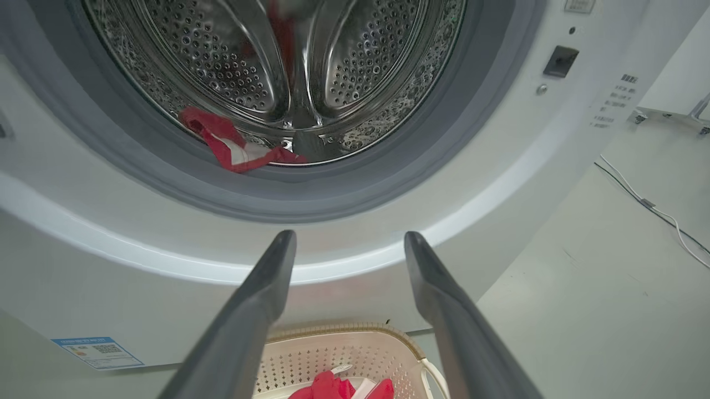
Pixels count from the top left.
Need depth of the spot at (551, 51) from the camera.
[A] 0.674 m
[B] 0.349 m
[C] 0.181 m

C

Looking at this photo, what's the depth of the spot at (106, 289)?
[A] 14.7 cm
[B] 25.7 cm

B

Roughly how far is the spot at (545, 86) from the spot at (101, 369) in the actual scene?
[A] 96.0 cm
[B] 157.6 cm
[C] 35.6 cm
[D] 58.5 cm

D

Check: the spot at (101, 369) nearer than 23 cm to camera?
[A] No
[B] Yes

A

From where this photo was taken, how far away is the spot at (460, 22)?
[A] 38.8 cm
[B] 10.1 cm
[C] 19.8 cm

C

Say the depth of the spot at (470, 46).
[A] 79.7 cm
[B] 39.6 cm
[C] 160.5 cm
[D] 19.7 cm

D

